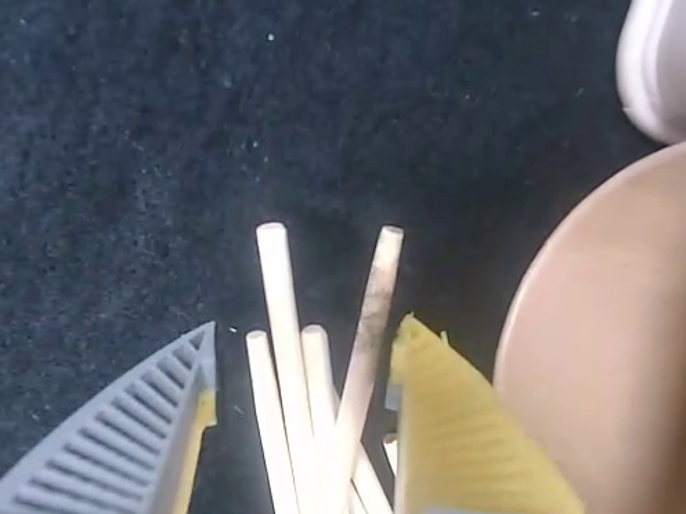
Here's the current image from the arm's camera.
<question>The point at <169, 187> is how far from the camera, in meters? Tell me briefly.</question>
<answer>The point at <169, 187> sits about 0.128 m away.</answer>
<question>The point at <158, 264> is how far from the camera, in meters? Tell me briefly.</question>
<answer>The point at <158, 264> sits about 0.133 m away.</answer>
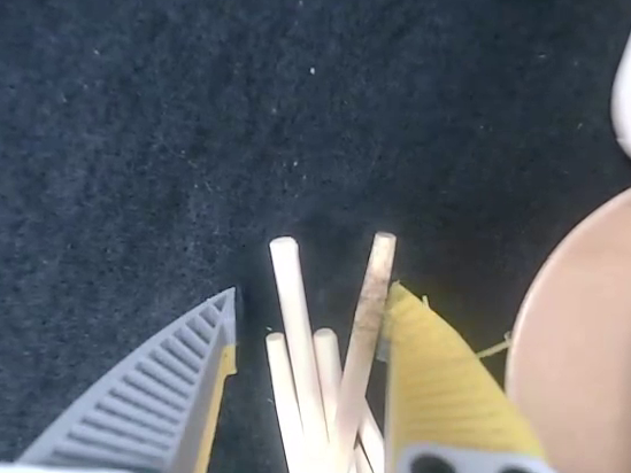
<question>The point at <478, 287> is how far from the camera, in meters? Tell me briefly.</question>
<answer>The point at <478, 287> sits about 0.132 m away.</answer>
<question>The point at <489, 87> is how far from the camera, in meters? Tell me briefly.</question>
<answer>The point at <489, 87> sits about 0.119 m away.</answer>
